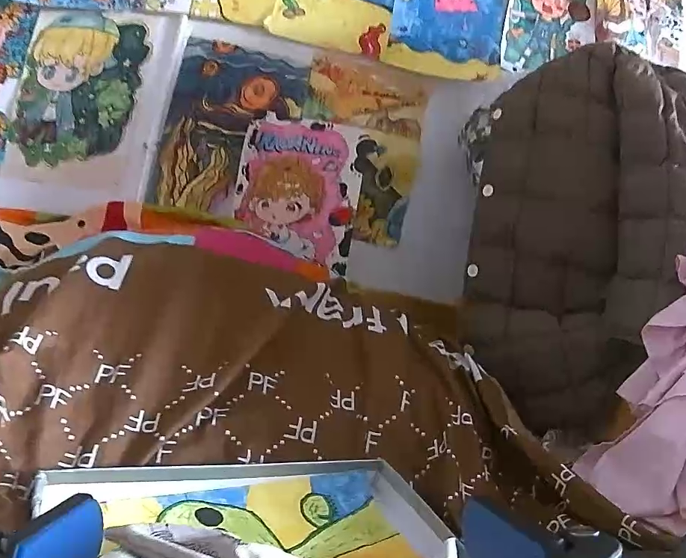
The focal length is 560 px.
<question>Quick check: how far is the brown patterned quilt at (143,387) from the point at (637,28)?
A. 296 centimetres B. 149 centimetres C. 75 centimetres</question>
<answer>B</answer>
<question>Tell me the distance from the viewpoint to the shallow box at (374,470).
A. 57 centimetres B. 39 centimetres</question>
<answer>A</answer>
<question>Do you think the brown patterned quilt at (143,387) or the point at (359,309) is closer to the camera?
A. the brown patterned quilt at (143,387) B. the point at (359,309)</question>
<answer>A</answer>
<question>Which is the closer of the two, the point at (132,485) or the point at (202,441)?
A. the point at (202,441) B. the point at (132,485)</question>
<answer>B</answer>
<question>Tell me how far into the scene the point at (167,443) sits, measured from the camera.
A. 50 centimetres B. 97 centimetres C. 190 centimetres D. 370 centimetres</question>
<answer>A</answer>
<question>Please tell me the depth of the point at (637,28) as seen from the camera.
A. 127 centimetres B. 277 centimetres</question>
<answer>A</answer>
